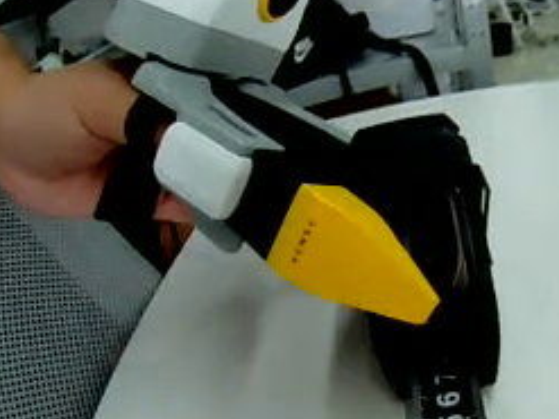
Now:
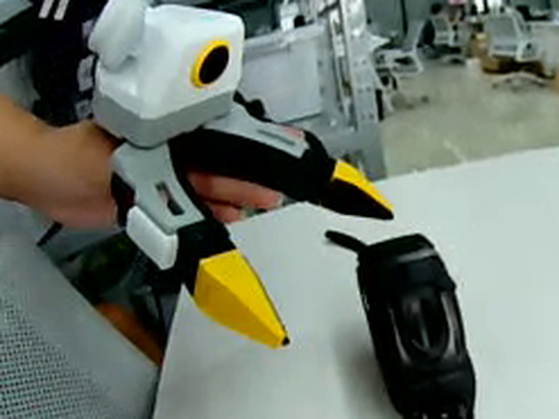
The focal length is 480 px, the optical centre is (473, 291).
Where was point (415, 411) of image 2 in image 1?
[399, 373]
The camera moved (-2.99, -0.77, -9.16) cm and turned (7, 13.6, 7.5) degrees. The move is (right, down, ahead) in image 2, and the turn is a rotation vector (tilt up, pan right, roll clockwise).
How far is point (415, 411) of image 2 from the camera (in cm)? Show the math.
Same point in image 1: (399, 373)
Lens distortion: small
Without the rotation = (399, 373) rotated by (-7, -13.6, -7.5) degrees = (288, 461)
Shift in x = 288 - 415 = -127 px
Pixels from centre = 288 - 473 = -185 px
Depth = (focal length × move right - pixels from centre × move ahead) / shift = (480 × (-2.99) - (-185) × (-9.16)) / (-127) = (-1435.2 - 1694.6) / (-127) = -3129.8 / (-127) = 24.6 cm
